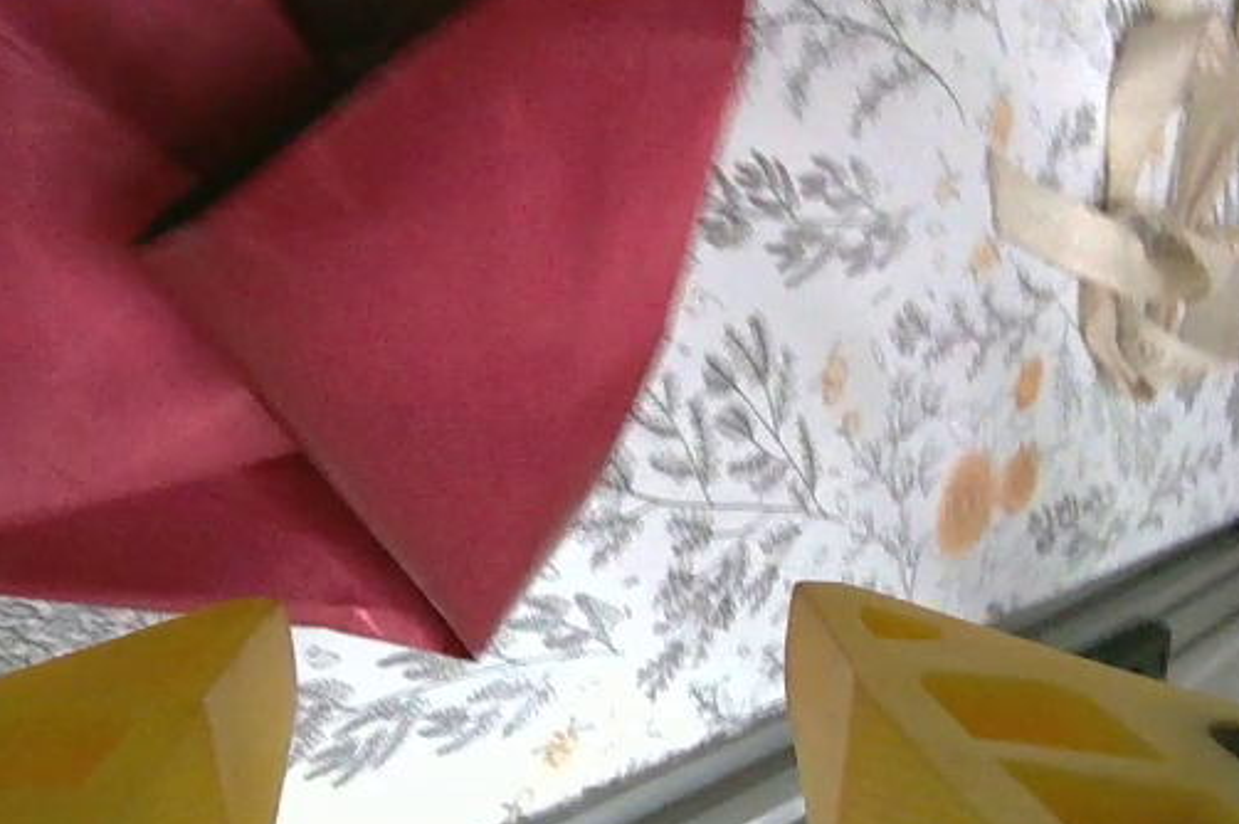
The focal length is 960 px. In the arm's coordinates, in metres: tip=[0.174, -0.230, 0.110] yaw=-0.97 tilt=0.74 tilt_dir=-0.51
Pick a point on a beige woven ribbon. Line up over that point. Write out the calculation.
Beige woven ribbon: at (1173, 282)
Spot straight below the gripper: (207, 440)
Gap right in the picture ≈ 0.404 m
Gap up in the picture ≈ -0.015 m, after correcting for the viewing angle (in raw pixels, the point is above the landing spot)
Picture right, in the arm's axes = (cos(yaw), sin(yaw)) = (cos(-0.97), sin(-0.97)) = (0.565, -0.825)
Picture up, in the arm's axes = (-sin(yaw), cos(yaw)) = (0.825, 0.565)
Move = gap right × picture right + gap up × picture up = 0.404 × (0.565, -0.825) + (-0.015) × (0.825, 0.565) = (0.216, -0.342) m
New position = tip + move = (0.174, -0.230) + (0.216, -0.342) = (0.390, -0.572) m
Distance to move = √(0.216² + (-0.342)²) = 0.404 m
Lined up already (within 0.02 m)? 0.404 ≥ 0.02, so no
